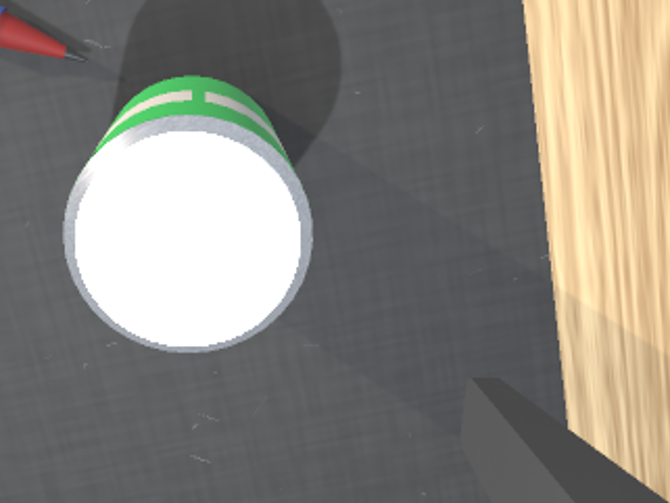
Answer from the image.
- From the camera, how far is the can near [188, 220]?
A. 22.6cm
B. 15.5cm
- A
- Which is closer: the spot at [259, 161], the spot at [556, 264]?
A. the spot at [259, 161]
B. the spot at [556, 264]
- A
- How far is the spot at [587, 370] from me, looking through this camera?
A. 19.5cm
B. 39.3cm
C. 9.7cm
- B
- Compute the depth of the spot at [316, 251] in camera coordinates.
A. 18.6cm
B. 35.3cm
- B
